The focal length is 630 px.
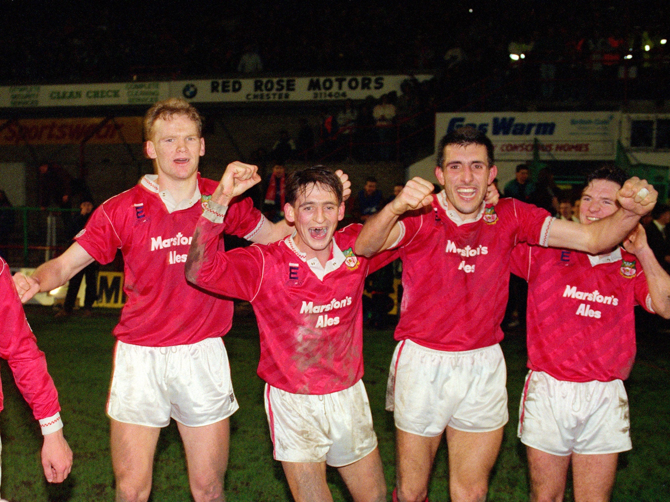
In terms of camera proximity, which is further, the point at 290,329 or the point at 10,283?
the point at 290,329

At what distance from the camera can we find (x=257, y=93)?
60.4 feet

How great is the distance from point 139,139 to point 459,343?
1772cm

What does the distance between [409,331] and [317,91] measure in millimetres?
15173

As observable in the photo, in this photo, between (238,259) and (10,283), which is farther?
(238,259)

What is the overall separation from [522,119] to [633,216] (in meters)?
10.8

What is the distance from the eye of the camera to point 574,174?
13312mm

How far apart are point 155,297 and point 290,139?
12.6 metres

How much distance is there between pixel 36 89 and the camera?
2016 cm

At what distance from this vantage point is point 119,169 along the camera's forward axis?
64.1ft

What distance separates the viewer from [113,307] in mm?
11148

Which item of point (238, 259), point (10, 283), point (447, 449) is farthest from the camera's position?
point (447, 449)

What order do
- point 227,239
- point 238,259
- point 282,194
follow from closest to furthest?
point 238,259 → point 227,239 → point 282,194

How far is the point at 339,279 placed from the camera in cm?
331

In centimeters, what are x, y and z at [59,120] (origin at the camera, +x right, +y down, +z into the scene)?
(-892, -425, 2031)

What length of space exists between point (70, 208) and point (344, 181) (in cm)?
1197

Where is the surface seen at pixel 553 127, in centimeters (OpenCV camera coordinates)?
(460, -260, 1318)

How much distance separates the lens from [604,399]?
3.37m

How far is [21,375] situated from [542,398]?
2.60 metres

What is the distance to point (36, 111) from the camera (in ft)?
67.1

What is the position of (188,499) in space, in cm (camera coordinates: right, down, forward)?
(-103, 175, 442)

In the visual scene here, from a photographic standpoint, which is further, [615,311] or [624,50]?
[624,50]

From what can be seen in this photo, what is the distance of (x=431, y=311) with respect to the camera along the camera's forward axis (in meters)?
3.56
